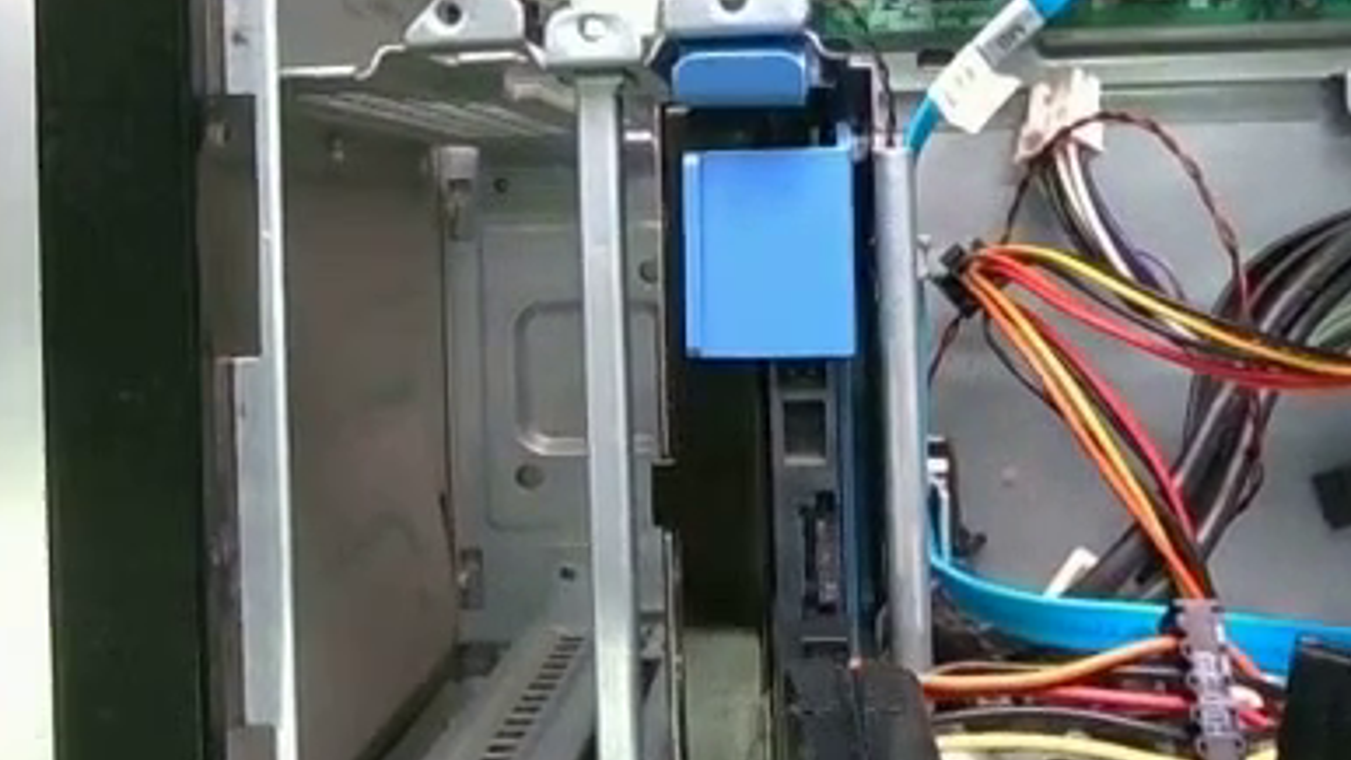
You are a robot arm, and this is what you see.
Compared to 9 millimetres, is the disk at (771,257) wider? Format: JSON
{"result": true}
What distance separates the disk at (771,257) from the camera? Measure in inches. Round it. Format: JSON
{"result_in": 7}
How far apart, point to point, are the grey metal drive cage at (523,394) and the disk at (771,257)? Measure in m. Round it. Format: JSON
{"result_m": 0.17}
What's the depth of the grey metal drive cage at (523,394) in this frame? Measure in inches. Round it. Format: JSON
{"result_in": 13}
